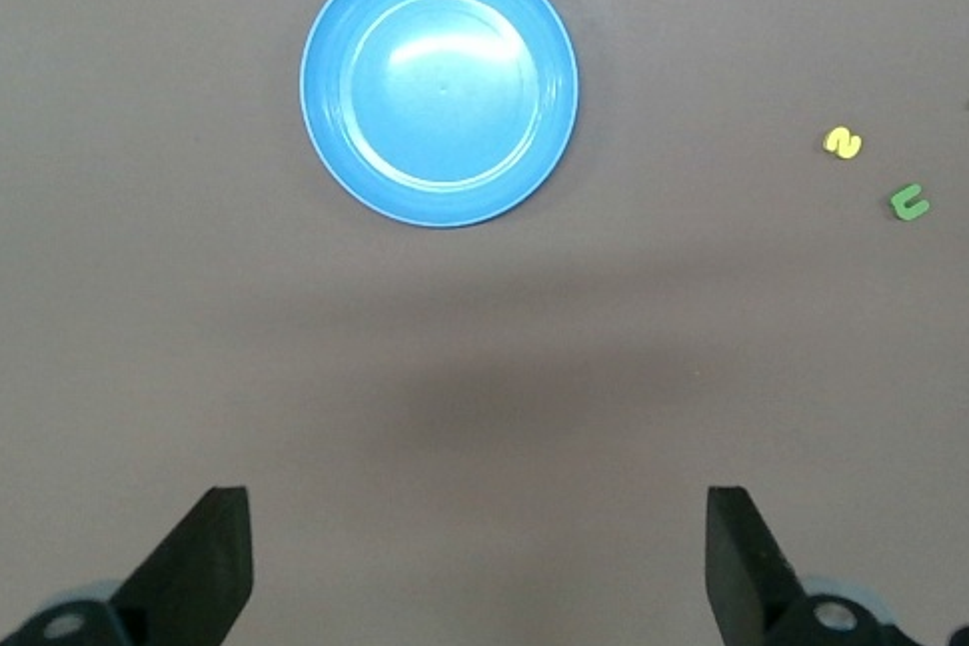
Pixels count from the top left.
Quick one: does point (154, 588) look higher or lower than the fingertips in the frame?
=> lower
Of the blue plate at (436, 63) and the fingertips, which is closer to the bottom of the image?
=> the fingertips
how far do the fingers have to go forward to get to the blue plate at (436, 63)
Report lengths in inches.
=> 16.3 inches
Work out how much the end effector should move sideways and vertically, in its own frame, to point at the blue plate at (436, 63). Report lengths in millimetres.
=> left: 59 millimetres, then up: 134 millimetres
